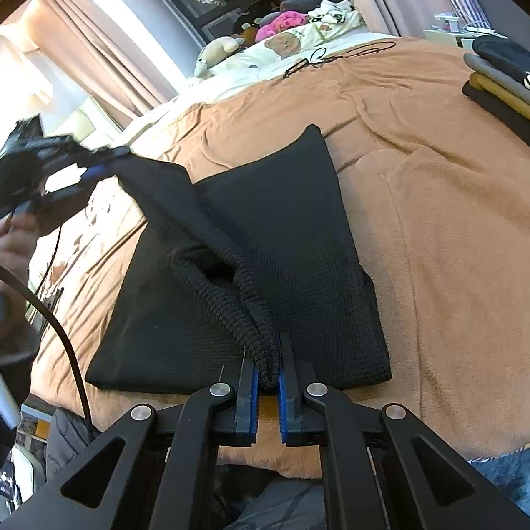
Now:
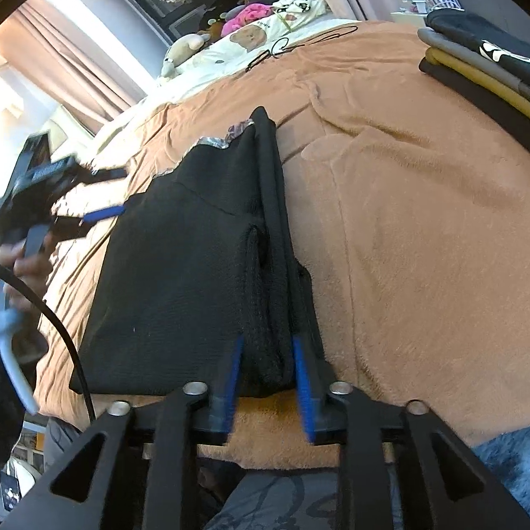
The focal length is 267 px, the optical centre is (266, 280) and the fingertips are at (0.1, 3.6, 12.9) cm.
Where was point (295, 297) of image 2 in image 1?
[359, 303]
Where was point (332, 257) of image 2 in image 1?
[394, 268]
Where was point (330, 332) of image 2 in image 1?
[395, 340]
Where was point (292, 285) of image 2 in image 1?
[356, 292]
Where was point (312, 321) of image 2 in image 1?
[377, 328]
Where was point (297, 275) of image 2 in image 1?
[362, 283]
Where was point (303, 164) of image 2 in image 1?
[359, 175]
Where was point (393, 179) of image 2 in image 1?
[448, 198]
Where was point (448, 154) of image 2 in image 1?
[497, 179]
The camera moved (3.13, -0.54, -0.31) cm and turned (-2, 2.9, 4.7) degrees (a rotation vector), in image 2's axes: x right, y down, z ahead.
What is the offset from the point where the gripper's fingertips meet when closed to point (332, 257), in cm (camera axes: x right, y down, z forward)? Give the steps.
Match in image 1: (394, 268)
Lens distortion: too large to triangulate
Estimated depth ~ 16.0 cm
Right of the camera = (x - centre x) * depth / focal length = (332 - 266) * 16.0 / 267 = 4.0 cm
Down from the camera = (y - centre y) * depth / focal length = (257 - 280) * 16.0 / 267 = -1.4 cm
From the fingertips = (right, down, depth) - fingertips = (4.0, -1.4, 16.0) - (0.1, 3.6, 12.9) = (3.9, -5.0, 3.1) cm
Between the fingers? no
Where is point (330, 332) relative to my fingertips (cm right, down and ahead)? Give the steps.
Match in image 1: (395, 340)
Lens distortion: too large to triangulate
Estimated depth ~ 13.8 cm
Right of the camera ~ 3.5 cm
Down from the camera ~ 2.8 cm
From the fingertips = (right, down, depth) - fingertips = (3.5, 2.8, 13.8) - (0.1, 3.6, 12.9) = (3.4, -0.8, 0.9) cm
Between the fingers? maybe
